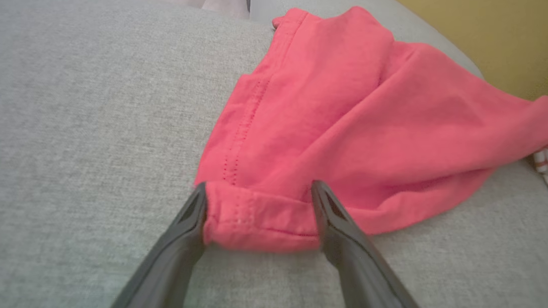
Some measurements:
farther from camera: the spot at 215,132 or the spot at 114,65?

spot at 114,65

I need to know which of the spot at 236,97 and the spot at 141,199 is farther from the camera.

spot at 236,97

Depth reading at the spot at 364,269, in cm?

6.8

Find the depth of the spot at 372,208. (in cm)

12.4

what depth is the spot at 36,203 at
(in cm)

8.4

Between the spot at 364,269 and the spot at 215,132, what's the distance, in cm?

9.3

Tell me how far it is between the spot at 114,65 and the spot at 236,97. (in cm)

8.1

